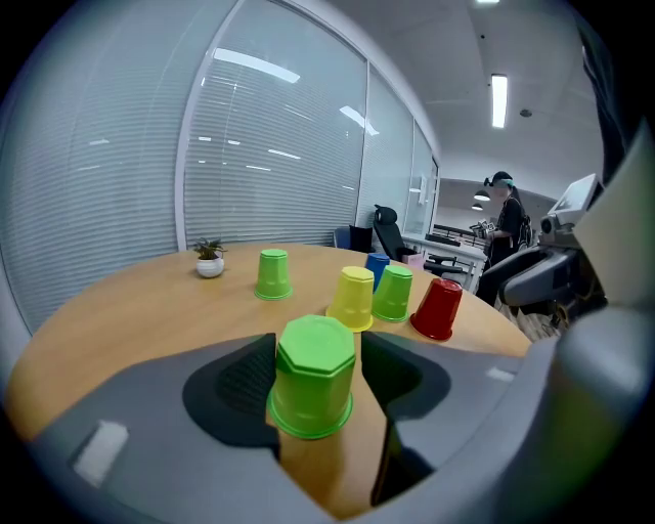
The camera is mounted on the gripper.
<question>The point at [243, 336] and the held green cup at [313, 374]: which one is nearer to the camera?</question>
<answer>The held green cup at [313, 374]</answer>
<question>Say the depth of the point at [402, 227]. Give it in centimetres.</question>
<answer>191.1 cm</answer>
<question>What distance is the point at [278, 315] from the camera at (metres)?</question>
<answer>0.221 m</answer>
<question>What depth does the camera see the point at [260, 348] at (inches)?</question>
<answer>2.9 in</answer>
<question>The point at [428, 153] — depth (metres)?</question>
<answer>2.130 m</answer>
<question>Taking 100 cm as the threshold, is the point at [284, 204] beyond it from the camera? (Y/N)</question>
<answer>N</answer>
